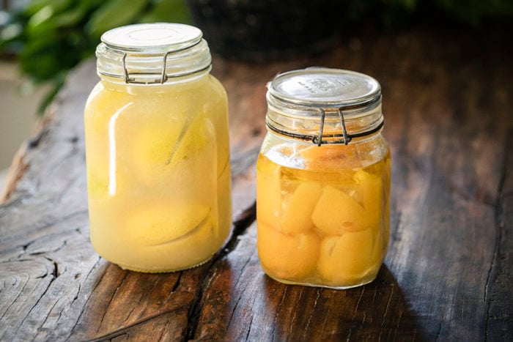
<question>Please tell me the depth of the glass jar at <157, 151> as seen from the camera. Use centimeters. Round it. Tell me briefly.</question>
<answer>Depth: 92 centimeters.</answer>
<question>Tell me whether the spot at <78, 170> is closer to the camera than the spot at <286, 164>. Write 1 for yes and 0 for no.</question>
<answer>0</answer>
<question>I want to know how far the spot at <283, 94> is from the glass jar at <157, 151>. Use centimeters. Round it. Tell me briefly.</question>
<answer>approx 11 centimeters</answer>
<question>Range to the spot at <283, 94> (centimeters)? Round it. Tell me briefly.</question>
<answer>It's 90 centimeters away.</answer>
